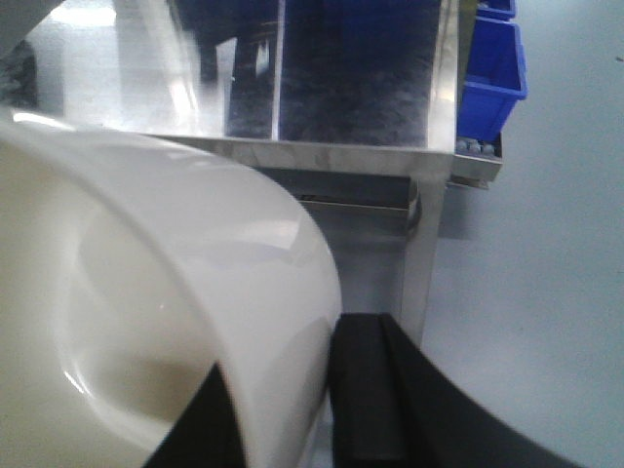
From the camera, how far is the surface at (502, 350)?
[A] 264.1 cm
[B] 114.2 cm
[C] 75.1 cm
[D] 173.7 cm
B
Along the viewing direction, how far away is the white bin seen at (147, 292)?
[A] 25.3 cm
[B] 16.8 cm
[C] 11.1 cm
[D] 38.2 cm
B
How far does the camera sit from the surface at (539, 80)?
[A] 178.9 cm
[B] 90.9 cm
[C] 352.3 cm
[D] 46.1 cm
A
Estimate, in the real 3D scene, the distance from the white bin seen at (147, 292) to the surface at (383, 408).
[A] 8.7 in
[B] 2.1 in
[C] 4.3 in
C
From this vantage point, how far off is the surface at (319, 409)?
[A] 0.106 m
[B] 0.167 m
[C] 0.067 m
A
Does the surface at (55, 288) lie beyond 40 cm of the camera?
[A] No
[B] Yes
A
